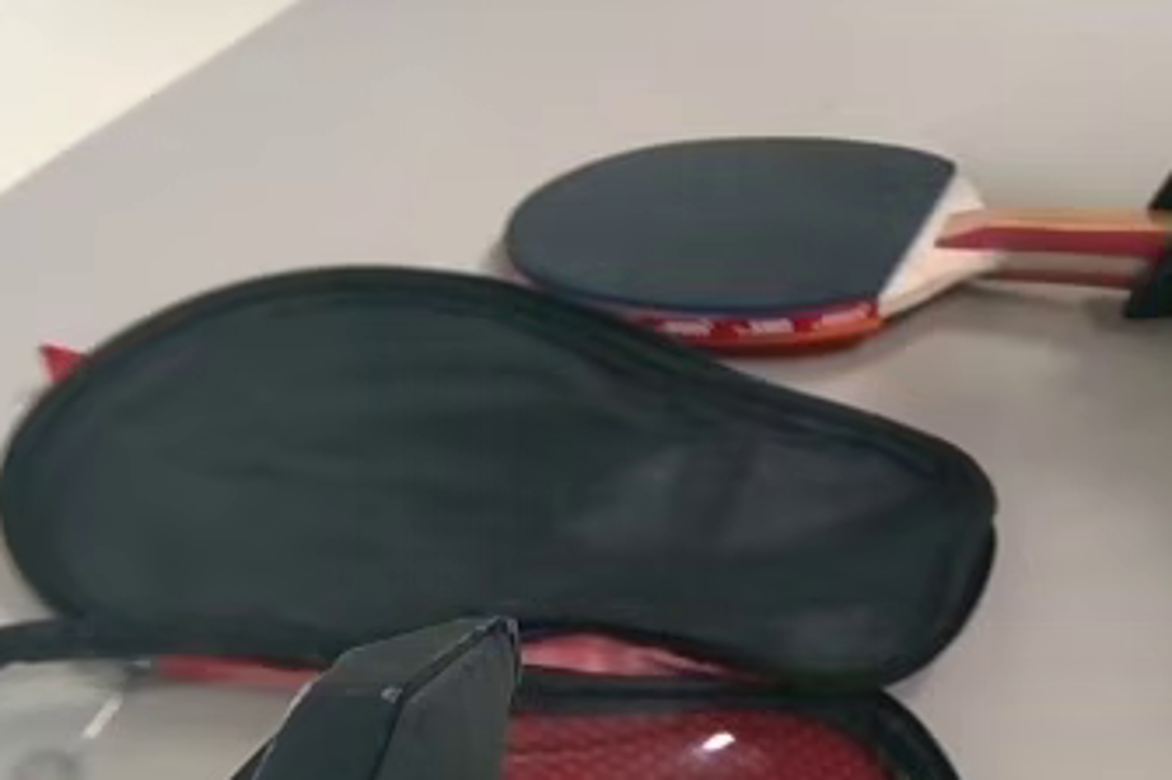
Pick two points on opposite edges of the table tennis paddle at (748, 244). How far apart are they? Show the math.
Real size ≈ 21.3 cm
Opposite edges: (505, 244), (1166, 244)
Apparent size = 1166 - 505 = 661 px
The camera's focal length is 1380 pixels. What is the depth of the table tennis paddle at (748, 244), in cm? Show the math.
Distance from the camera = focal length × real size / apparent size = 1380 × 21.3 / 661 = 44.5 cm
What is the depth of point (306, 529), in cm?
34.4
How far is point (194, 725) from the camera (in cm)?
29.9
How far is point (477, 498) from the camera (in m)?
0.35
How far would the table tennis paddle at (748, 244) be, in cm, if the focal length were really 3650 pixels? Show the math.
Distance from the camera = focal length × real size / apparent size = 3650 × 21.3 / 661 = 117.6 cm
